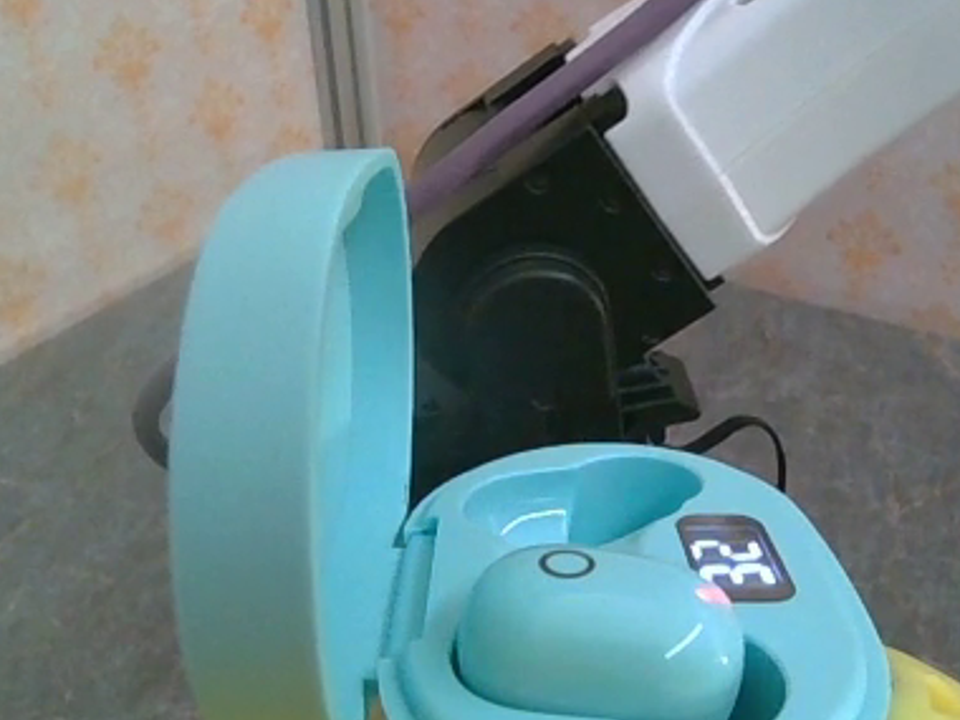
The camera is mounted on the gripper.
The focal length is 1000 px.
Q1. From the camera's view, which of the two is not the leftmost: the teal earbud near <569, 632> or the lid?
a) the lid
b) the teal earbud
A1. b)

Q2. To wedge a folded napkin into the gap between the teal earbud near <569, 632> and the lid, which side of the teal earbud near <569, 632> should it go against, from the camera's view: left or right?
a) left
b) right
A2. a)

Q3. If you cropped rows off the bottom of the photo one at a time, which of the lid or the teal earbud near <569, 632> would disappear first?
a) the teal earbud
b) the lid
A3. a)

